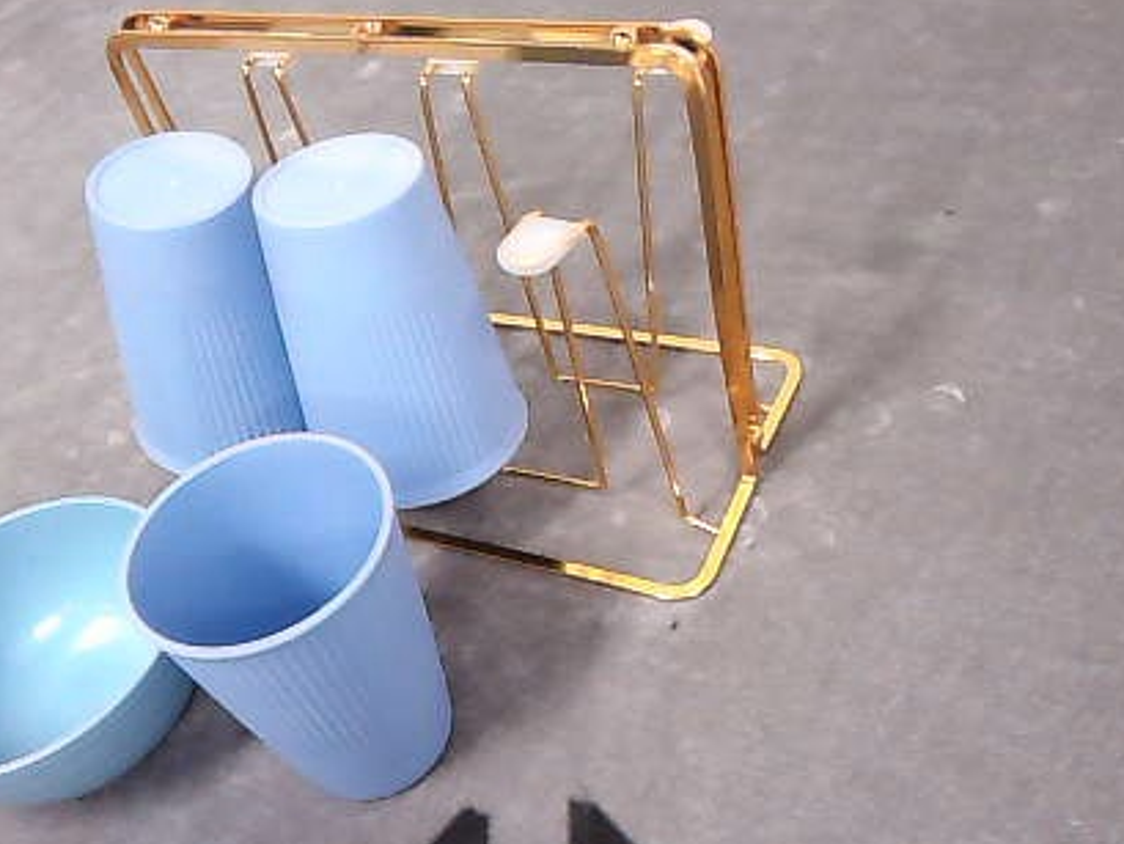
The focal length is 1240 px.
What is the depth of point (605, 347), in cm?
53.1
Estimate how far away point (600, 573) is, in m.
0.452
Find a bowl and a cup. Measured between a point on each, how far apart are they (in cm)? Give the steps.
Bowl: at (9, 685), depth ≈ 46.7 cm
Cup: at (270, 575), depth ≈ 39.2 cm
Difference in the image plane ≈ 12.1 cm
Depth difference = 46.7 - 39.2 = 7.5 cm
Distance = sqrt(difference in the image plane^2 + depth difference^2) = sqrt(12.1^2 + 7.5^2) = 14.2 cm
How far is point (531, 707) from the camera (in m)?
0.424
